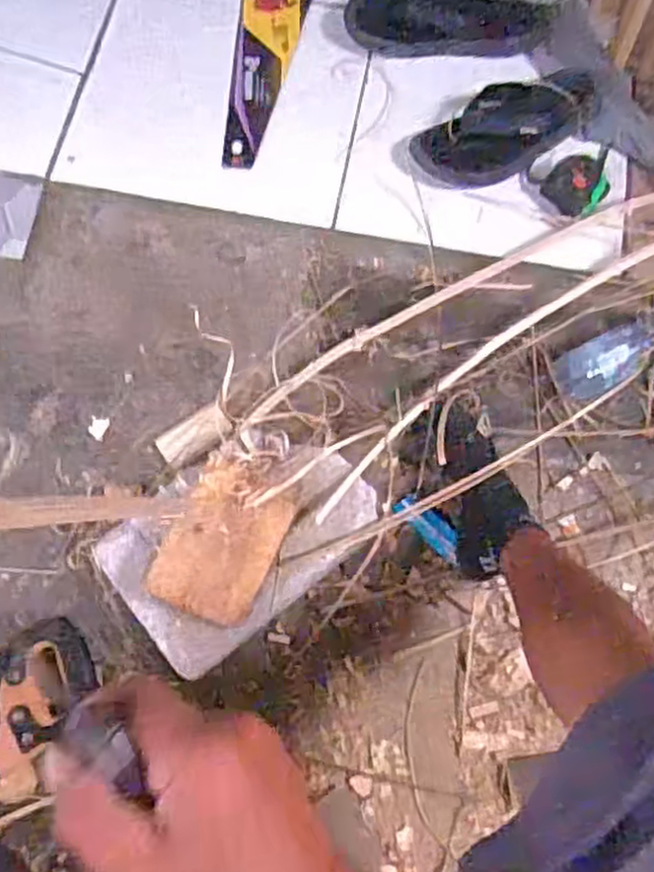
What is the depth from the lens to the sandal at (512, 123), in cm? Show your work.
Edges: (432, 180), (585, 75)
Actual size across the line of sight ≈ 26.7 cm
Size in the image = sqrt((585 - 432)^2 + (180 - 75)^2) = 186 px
Focal length ≈ 750 px
Distance from the camera = focal length * actual size / size in the image = 750 * 26.7 / 186 = 107.7 cm
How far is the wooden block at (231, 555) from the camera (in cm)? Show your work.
Edges: (251, 467), (181, 612)
Actual size across the line of sight ≈ 18.0 cm
Size in the image = sqrt((251 - 181)^2 + (612 - 467)^2) = 161 px
Distance from the camera = focal length * actual size / size in the image = 750 * 18.0 / 161 = 83.9 cm
